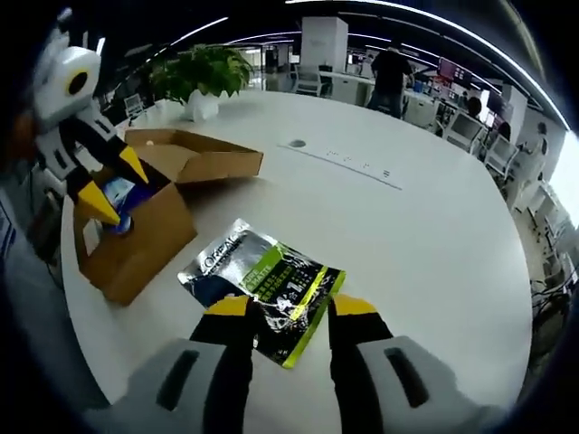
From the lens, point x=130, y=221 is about 14 centimeters away.
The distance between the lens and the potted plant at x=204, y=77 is 46 centimeters.
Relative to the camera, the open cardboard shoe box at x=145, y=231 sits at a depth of 16 centimeters.
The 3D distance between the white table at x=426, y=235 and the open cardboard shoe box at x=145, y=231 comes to 38 centimeters.
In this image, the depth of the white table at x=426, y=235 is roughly 24 centimeters.
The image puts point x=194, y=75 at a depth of 45 centimeters.
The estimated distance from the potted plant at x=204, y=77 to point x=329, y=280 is 67 centimeters.
